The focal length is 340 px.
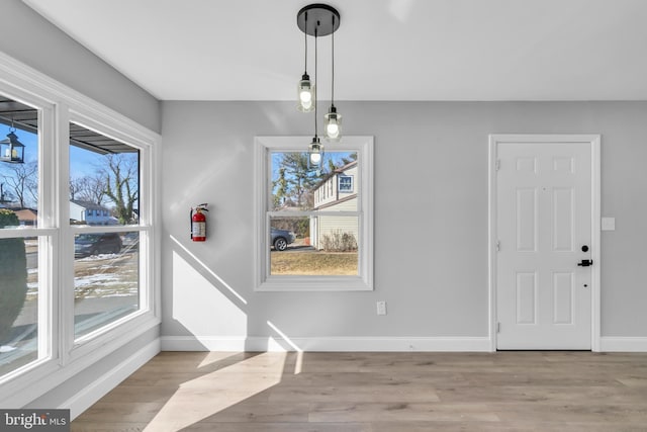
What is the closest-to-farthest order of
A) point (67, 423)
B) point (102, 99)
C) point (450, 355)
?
1. point (67, 423)
2. point (102, 99)
3. point (450, 355)

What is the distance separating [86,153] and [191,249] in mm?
1247

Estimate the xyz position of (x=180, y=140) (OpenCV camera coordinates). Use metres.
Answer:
(-1.41, -0.75, 3.38)

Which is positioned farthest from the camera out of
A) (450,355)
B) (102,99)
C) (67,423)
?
(450,355)

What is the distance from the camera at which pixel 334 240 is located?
11.4 ft

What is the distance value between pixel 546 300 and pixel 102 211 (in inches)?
160

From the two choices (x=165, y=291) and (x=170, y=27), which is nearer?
(x=170, y=27)

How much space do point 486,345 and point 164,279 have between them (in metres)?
3.23

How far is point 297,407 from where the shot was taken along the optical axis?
2.35m

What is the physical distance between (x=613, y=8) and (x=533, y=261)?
220 cm

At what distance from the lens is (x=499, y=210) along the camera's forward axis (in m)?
3.36

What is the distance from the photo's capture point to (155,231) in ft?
10.8

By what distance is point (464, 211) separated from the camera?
132 inches

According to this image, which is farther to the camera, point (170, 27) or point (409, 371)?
point (409, 371)

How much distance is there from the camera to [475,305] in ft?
11.0

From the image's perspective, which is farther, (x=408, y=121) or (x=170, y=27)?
(x=408, y=121)

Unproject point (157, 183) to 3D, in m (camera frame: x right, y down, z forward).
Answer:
(-1.60, -0.31, 3.31)

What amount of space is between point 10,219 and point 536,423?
3.34 m

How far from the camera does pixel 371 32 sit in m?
2.15

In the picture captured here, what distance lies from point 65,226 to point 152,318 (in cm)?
139

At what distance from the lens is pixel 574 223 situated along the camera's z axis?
3.35 m

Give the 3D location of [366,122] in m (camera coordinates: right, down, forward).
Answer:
(0.42, -0.92, 3.38)

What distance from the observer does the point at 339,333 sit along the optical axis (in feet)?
11.0
